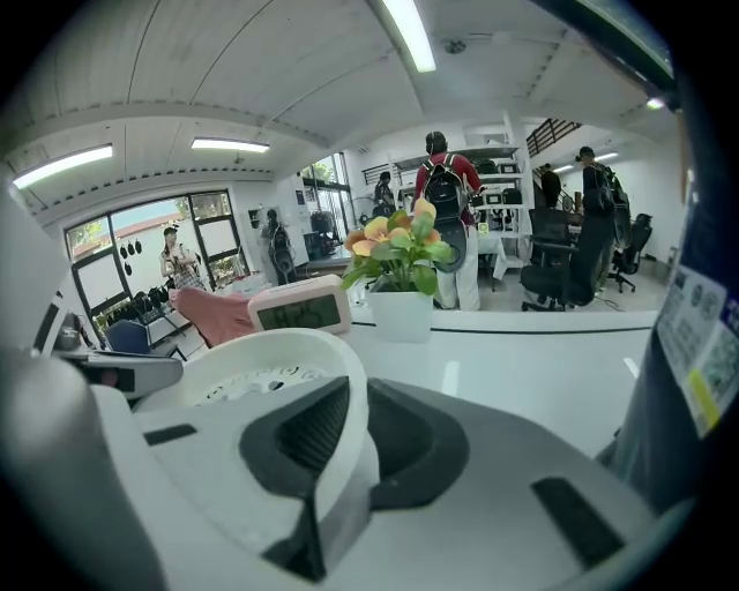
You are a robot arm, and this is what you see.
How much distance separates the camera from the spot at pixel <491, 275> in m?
around 1.90m

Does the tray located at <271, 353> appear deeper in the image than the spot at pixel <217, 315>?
no

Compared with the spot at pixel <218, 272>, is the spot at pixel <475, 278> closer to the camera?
yes

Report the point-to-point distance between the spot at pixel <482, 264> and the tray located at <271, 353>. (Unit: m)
around 2.54m

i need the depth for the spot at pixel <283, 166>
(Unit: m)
around 3.54m

